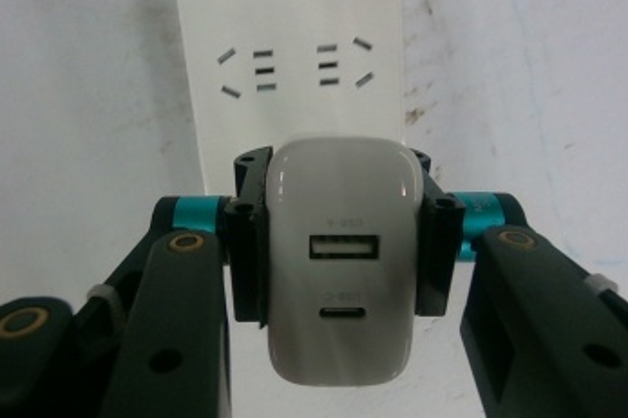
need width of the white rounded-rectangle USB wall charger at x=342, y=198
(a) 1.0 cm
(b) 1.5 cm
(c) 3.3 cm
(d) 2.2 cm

(c) 3.3 cm

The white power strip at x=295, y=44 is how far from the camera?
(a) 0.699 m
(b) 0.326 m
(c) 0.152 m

(c) 0.152 m

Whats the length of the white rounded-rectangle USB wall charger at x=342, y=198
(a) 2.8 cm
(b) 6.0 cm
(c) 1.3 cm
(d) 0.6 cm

(b) 6.0 cm

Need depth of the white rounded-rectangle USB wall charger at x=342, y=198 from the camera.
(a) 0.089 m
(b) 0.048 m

(a) 0.089 m

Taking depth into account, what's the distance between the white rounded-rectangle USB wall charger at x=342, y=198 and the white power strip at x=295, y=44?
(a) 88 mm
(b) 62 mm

(a) 88 mm

